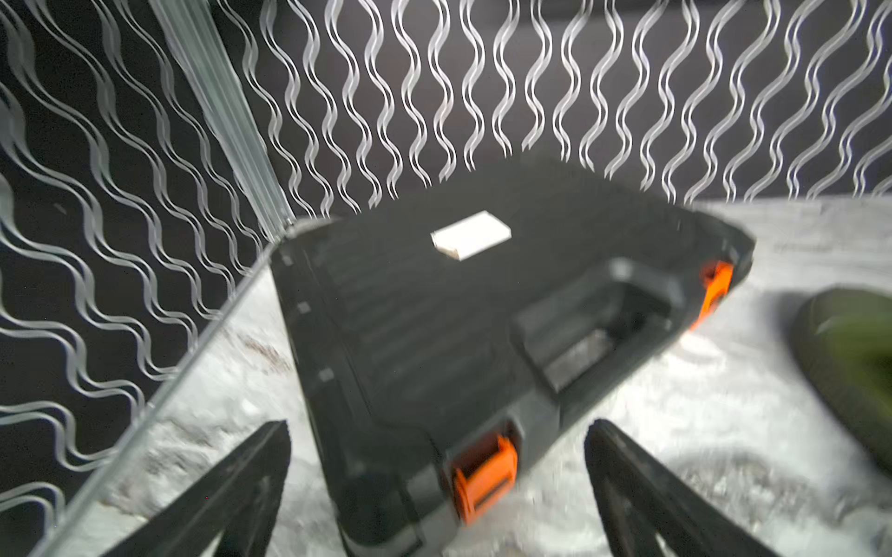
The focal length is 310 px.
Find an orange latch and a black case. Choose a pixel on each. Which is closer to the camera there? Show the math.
Orange latch: pixel (488, 484), depth ≈ 16.2 cm
Black case: pixel (429, 341), depth ≈ 20.2 cm
Compare the depths: 16.2 < 20.2
Answer: orange latch
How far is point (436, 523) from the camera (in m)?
0.150
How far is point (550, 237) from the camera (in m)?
0.274
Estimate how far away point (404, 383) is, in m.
0.181
